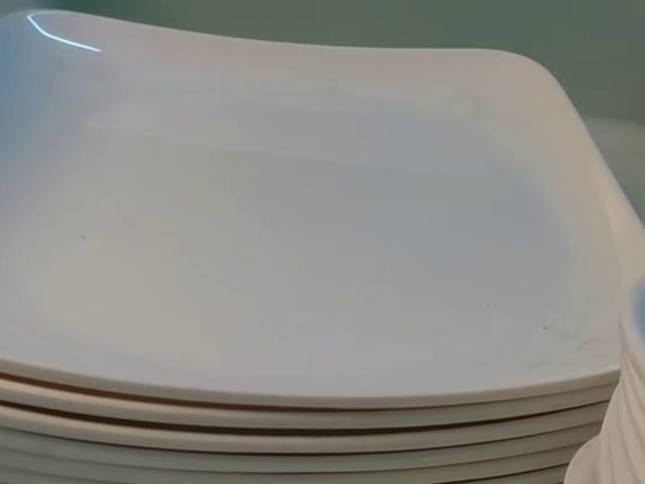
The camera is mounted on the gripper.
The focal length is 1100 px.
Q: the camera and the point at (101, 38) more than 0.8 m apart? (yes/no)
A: No
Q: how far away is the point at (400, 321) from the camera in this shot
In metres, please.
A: 0.32 m
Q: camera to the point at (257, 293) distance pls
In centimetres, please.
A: 32 cm
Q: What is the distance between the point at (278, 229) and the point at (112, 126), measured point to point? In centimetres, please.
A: 9 cm
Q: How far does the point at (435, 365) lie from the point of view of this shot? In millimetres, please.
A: 300 mm
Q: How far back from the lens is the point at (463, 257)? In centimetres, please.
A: 35 cm
